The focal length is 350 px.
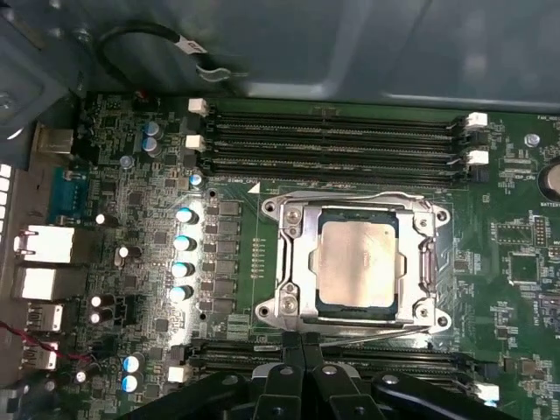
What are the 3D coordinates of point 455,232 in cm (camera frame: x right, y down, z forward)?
(9.7, 1.0, 18.8)

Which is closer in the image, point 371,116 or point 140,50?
point 140,50

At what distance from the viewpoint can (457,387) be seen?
0.170m

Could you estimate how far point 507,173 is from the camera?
0.192m

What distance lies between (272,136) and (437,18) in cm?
9.5

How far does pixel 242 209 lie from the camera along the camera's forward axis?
0.624ft

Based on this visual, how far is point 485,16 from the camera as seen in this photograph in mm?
128

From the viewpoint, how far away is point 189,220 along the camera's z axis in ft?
0.600

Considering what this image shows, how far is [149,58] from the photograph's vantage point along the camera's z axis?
0.545ft

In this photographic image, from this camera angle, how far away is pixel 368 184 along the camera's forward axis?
0.625 ft

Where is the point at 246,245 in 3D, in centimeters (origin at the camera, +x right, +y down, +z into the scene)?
(-1.7, 1.7, 18.7)

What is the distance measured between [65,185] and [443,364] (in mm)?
218

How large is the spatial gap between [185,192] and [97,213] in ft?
0.163

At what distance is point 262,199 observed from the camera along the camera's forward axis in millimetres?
191

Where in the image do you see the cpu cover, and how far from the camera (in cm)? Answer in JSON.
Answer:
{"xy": [299, 263], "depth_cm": 18.0}

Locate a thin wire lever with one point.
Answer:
(363, 196)

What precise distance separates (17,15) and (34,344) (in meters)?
0.142

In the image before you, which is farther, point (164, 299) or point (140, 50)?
point (164, 299)
